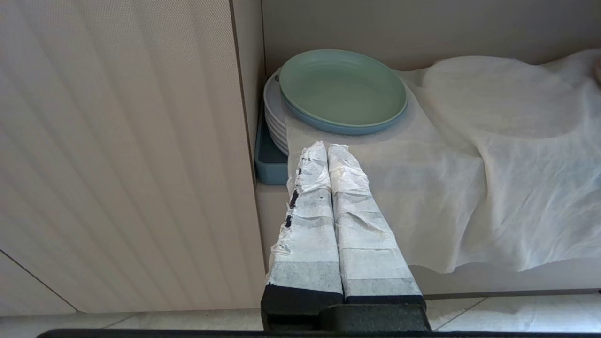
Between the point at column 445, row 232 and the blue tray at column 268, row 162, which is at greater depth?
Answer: point at column 445, row 232
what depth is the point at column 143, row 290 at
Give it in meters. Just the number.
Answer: 0.587
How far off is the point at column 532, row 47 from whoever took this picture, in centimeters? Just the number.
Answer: 64.0
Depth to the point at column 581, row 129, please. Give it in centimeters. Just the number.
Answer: 43.6
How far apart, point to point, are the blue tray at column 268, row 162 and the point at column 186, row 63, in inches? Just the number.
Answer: 6.7
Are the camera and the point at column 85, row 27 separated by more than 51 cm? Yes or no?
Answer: no
